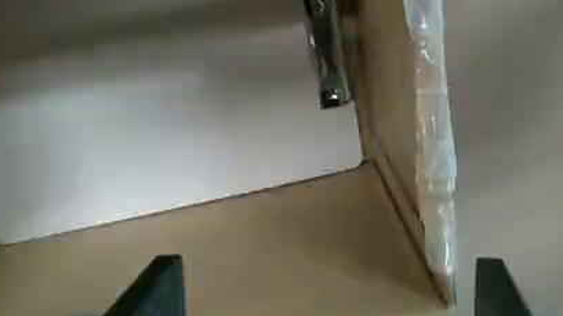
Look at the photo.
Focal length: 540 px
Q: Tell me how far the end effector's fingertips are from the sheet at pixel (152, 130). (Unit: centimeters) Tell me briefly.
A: 32.7cm, roughly.
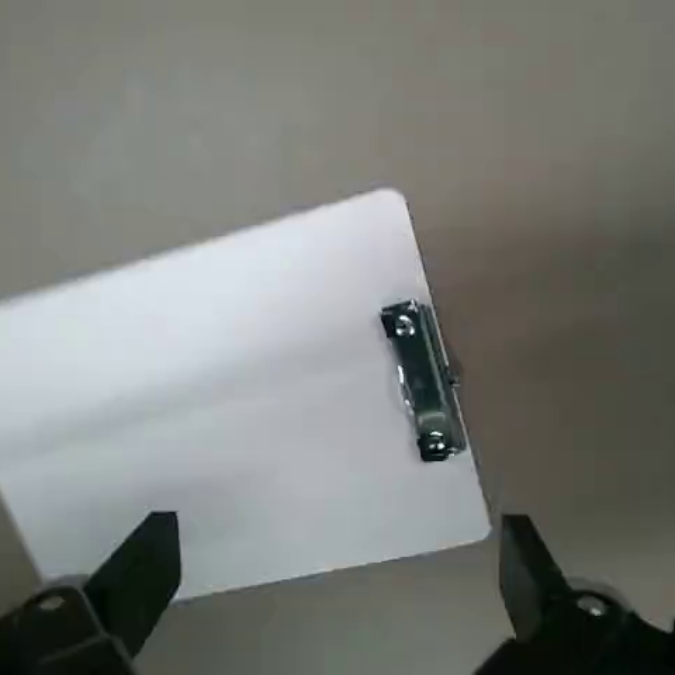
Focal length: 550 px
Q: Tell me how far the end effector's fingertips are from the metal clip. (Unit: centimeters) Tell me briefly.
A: 15.9cm, roughly.
